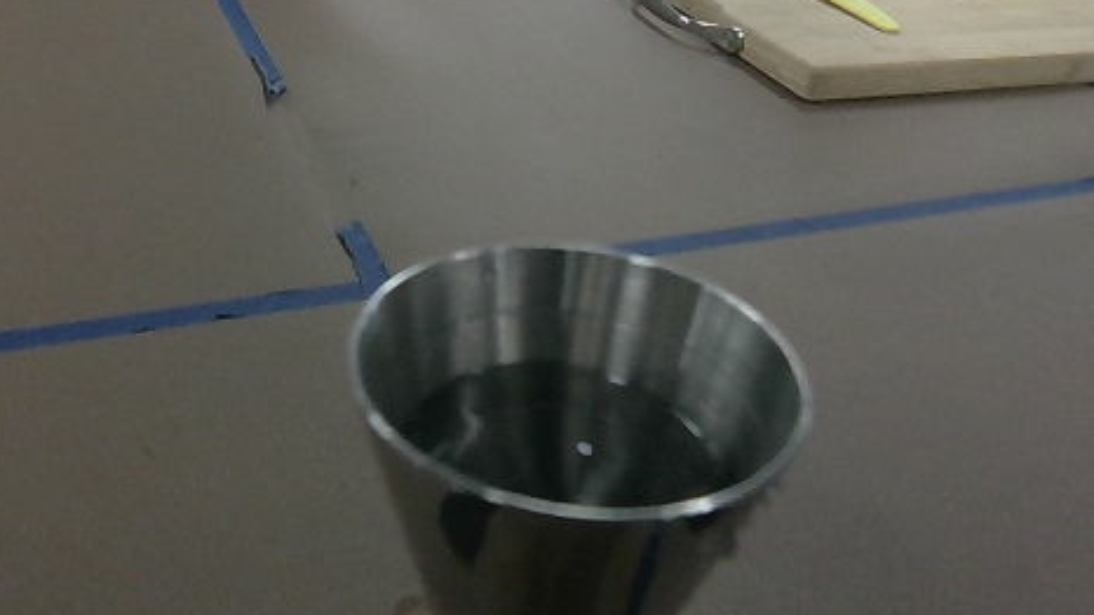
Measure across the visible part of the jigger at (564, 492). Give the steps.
Physical size ≈ 5.5 cm
Edges: (408, 548), (811, 405)
Apparent size = √((811 - 408)² + (548 - 405)²) = 428 px
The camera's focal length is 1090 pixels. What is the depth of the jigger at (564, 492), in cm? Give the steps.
Distance = focal length · physical size / apparent size = 1090 · 5.5 / 428 = 14.0 cm
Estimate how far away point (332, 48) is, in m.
0.519
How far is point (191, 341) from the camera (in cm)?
30.9
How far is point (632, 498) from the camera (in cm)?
14.4
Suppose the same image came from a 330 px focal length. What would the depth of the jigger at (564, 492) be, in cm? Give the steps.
Distance = focal length · physical size / apparent size = 330 · 5.5 / 428 = 4.2 cm
